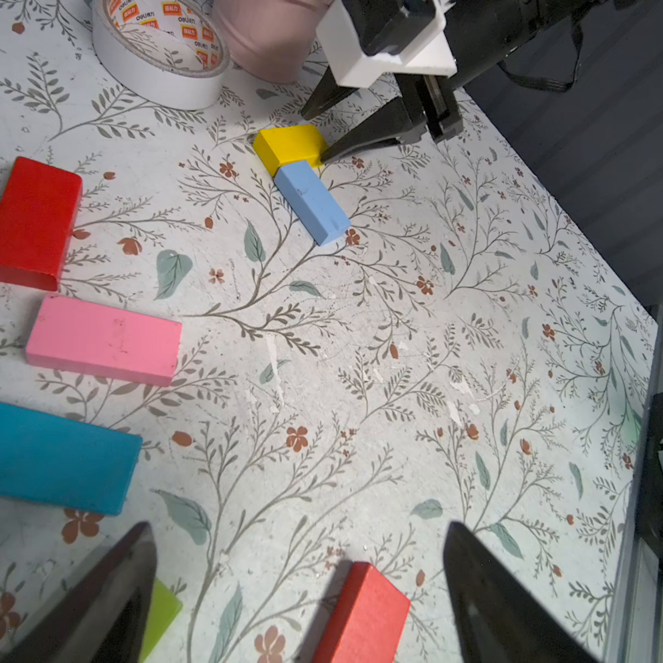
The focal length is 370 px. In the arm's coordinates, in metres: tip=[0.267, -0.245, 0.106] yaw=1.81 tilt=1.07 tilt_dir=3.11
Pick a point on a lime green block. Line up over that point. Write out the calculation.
Lime green block: pixel (162, 611)
Where the gripper would land: (209, 552)
Offset right in the image ≈ -0.019 m
Offset up in the image ≈ -0.019 m
Image right, in the arm's axes = (cos(yaw), sin(yaw)) = (cos(1.81), sin(1.81)) = (-0.237, 0.972)
Image up, in the arm's axes = (-sin(yaw), cos(yaw)) = (-0.972, -0.237)
Move = offset right × image right + offset up × image up = -0.019 × (-0.237, 0.972) + (-0.019) × (-0.972, -0.237) = (0.023, -0.014) m
Goal = tip + move = (0.267, -0.245) + (0.023, -0.014) = (0.290, -0.259) m
Distance to move = √(0.023² + (-0.014)²) = 0.027 m
Lined up already (within 0.02 m)? 0.027 ≥ 0.02, so no
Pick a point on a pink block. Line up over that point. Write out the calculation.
Pink block: pixel (104, 340)
Where the gripper would land: (209, 552)
Offset right in the image ≈ -0.063 m
Offset up in the image ≈ 0.077 m
Image right, in the arm's axes = (cos(yaw), sin(yaw)) = (cos(1.81), sin(1.81)) = (-0.237, 0.972)
Image up, in the arm's axes = (-sin(yaw), cos(yaw)) = (-0.972, -0.237)
Move = offset right × image right + offset up × image up = -0.063 × (-0.237, 0.972) + 0.077 × (-0.972, -0.237) = (-0.060, -0.079) m
Goal = tip + move = (0.267, -0.245) + (-0.060, -0.079) = (0.207, -0.324) m
Distance to move = √((-0.060)² + (-0.079)²) = 0.099 m
Lined up already (within 0.02 m)? 0.099 ≥ 0.02, so no
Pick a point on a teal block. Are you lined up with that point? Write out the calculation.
Teal block: pixel (40, 456)
Where the gripper would land: (209, 552)
Offset right in the image ≈ -0.072 m
Offset up in the image ≈ 0.028 m
Image right, in the arm's axes = (cos(yaw), sin(yaw)) = (cos(1.81), sin(1.81)) = (-0.237, 0.972)
Image up, in the arm's axes = (-sin(yaw), cos(yaw)) = (-0.972, -0.237)
Move = offset right × image right + offset up × image up = -0.072 × (-0.237, 0.972) + 0.028 × (-0.972, -0.237) = (-0.010, -0.077) m
Goal = tip + move = (0.267, -0.245) + (-0.010, -0.077) = (0.257, -0.322) m
Distance to move = √((-0.010)² + (-0.077)²) = 0.078 m
Lined up (within 0.02 m)? 0.078 ≥ 0.02, so no
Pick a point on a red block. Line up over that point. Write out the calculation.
Red block: pixel (30, 224)
Where the gripper would land: (209, 552)
Offset right in the image ≈ -0.105 m
Offset up in the image ≈ 0.123 m
Image right, in the arm's axes = (cos(yaw), sin(yaw)) = (cos(1.81), sin(1.81)) = (-0.237, 0.972)
Image up, in the arm's axes = (-sin(yaw), cos(yaw)) = (-0.972, -0.237)
Move = offset right × image right + offset up × image up = -0.105 × (-0.237, 0.972) + 0.123 × (-0.972, -0.237) = (-0.095, -0.131) m
Goal = tip + move = (0.267, -0.245) + (-0.095, -0.131) = (0.172, -0.376) m
Distance to move = √((-0.095)² + (-0.131)²) = 0.162 m
Lined up already (within 0.02 m)? 0.162 ≥ 0.02, so no
